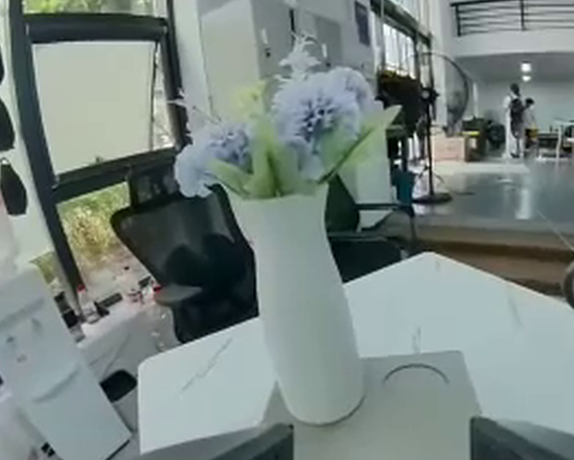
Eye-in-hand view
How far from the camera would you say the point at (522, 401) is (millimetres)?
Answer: About 299 millimetres
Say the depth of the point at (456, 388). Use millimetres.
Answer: About 305 millimetres
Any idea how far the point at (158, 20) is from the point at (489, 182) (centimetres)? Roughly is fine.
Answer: About 377 centimetres
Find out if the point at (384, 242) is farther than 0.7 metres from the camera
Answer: Yes
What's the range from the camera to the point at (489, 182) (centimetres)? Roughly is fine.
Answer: About 361 centimetres
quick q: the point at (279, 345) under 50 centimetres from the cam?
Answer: Yes
